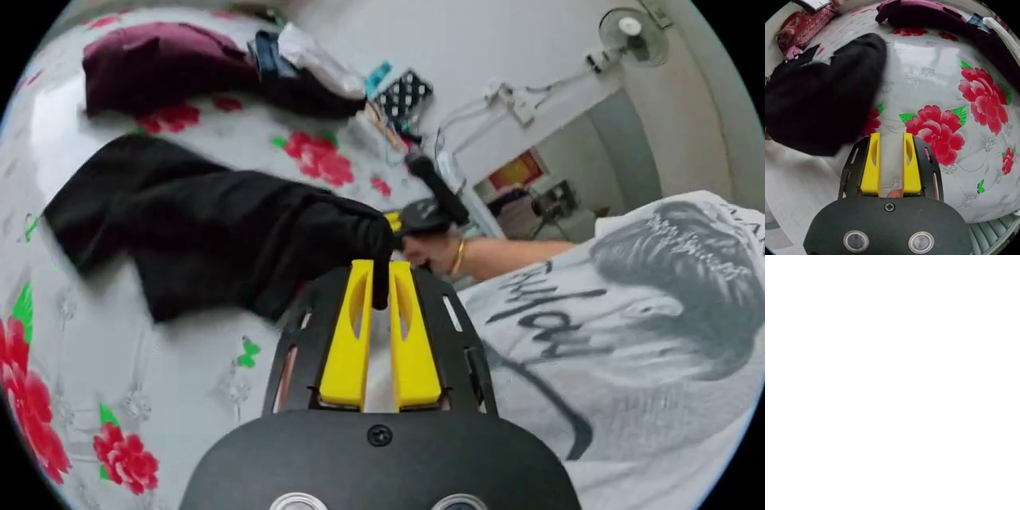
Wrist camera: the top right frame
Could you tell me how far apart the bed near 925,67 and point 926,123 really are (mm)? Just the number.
188
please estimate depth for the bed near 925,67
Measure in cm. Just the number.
26
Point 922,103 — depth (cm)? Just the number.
25
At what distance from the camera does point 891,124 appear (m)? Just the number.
0.25
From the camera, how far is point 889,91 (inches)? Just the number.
11
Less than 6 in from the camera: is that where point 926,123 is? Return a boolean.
false
